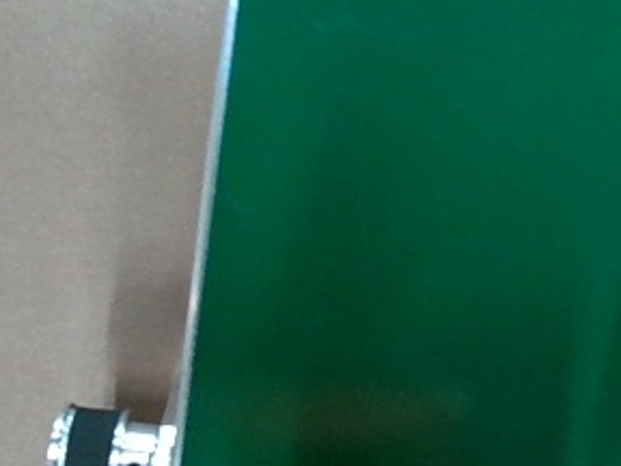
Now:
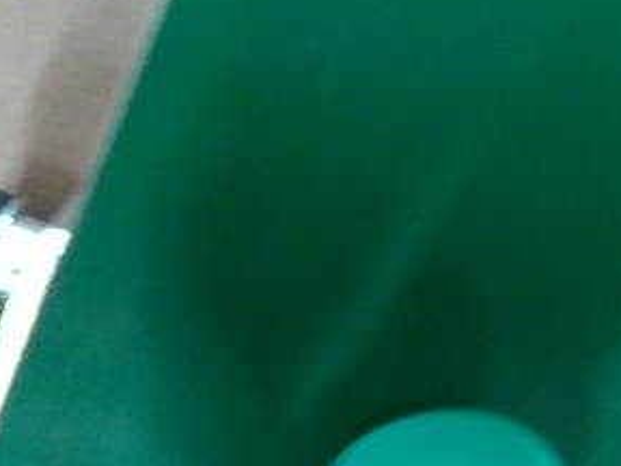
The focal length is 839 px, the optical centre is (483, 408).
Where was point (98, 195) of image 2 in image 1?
[192, 393]
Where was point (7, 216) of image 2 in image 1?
[121, 427]
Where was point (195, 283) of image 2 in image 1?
[277, 432]
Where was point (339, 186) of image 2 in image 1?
[358, 329]
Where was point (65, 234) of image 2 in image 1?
[177, 427]
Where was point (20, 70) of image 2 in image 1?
[94, 314]
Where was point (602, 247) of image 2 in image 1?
[564, 306]
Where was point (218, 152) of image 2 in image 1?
[266, 335]
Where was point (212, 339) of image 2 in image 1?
out of view
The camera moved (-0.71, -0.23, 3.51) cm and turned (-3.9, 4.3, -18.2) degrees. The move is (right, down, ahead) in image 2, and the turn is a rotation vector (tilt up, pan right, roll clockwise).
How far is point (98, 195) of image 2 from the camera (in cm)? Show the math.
Same point in image 1: (192, 393)
Lens distortion: small
Without the rotation = (192, 393) rotated by (3.9, -4.3, 18.2) degrees = (147, 232)
Disparity in x = 147 - 98 = 49 px
Pixels from centre = 147 - 483 = -336 px
Depth = (focal length * move right - pixels from centre * move ahead) / disparity = (839 * (-0.71) - (-336) * 3.51) / 49 = (-595.69 - (-1179.36)) / 49 = 583.67 / 49 = 11.9 cm
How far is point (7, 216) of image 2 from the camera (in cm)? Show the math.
Same point in image 1: (121, 427)
Lens distortion: small
Without the rotation = (121, 427) rotated by (3.9, -4.3, 18.2) degrees = (64, 241)
Disparity in x = 64 - 7 = 57 px
Pixels from centre = 64 - 483 = -419 px
Depth = (focal length * move right - pixels from centre * move ahead) / disparity = (839 * (-0.71) - (-419) * 3.51) / 57 = (-595.69 - (-1470.69)) / 57 = 875 / 57 = 15.4 cm
